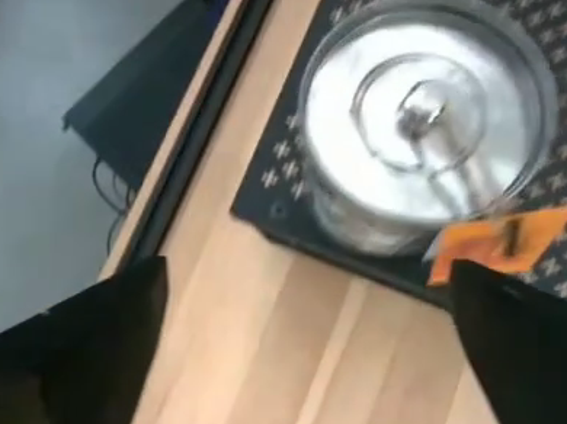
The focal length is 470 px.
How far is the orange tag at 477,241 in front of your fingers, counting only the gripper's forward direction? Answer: About 34 mm.
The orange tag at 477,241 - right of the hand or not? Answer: Yes.
